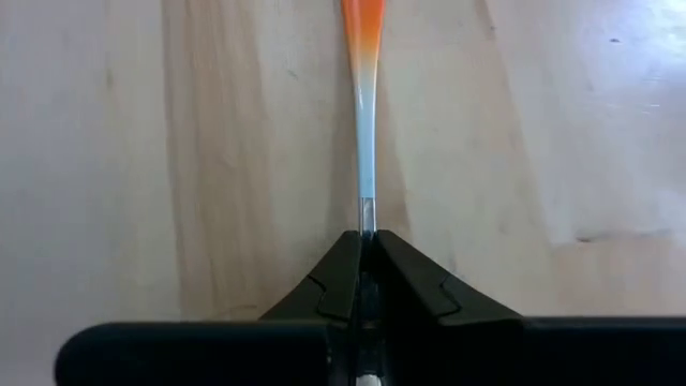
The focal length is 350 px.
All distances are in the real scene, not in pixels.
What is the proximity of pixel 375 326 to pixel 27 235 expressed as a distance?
0.111 meters

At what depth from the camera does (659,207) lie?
120 mm

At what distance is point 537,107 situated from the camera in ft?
0.414

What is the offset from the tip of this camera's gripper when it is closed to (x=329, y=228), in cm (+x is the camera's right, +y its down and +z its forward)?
(-1.4, -0.7, 0.3)

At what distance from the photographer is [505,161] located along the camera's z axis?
0.397 ft

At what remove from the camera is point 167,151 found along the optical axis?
117 millimetres

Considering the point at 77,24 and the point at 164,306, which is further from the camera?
the point at 77,24

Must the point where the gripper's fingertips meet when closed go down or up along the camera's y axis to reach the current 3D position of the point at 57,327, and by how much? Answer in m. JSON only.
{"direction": "down", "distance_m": 0.021}

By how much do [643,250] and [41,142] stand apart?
8.04 inches

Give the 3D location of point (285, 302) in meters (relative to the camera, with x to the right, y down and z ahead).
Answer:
(-0.010, 0.020, 0.064)

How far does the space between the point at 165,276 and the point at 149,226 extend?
17 millimetres

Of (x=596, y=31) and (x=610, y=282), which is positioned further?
(x=596, y=31)

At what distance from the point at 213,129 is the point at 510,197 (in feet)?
0.339

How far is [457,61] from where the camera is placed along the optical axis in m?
0.129

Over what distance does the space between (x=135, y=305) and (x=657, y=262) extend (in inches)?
6.62

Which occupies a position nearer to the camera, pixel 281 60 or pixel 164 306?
pixel 164 306

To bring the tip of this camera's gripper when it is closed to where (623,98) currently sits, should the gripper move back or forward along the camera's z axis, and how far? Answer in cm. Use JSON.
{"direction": "forward", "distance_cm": 2.0}

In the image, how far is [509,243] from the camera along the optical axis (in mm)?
115

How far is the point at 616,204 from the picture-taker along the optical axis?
0.119 m

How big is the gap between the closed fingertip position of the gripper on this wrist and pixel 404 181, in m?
0.026

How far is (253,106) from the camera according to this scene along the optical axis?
0.122 metres

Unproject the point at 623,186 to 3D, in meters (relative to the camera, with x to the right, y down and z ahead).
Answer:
(0.098, -0.003, 0.121)

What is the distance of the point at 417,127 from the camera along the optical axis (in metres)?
0.123

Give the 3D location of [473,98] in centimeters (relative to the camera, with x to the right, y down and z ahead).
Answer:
(4.8, -3.4, 12.6)

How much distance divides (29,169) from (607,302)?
0.630 ft
